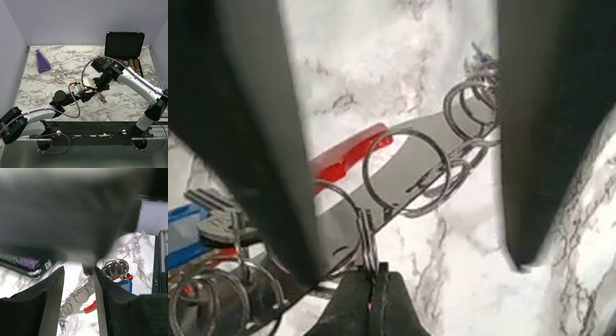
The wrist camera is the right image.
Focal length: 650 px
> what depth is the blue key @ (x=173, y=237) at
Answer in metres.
Its depth is about 0.154 metres.
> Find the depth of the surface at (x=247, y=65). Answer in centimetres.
Depth: 7.2 centimetres.
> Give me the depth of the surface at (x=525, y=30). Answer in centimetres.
It's 8.4 centimetres away.
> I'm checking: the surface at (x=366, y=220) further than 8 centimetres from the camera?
yep
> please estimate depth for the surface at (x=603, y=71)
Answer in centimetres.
Approximately 7.2 centimetres.
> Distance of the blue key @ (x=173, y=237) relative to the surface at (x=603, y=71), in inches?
They're about 4.5 inches apart.
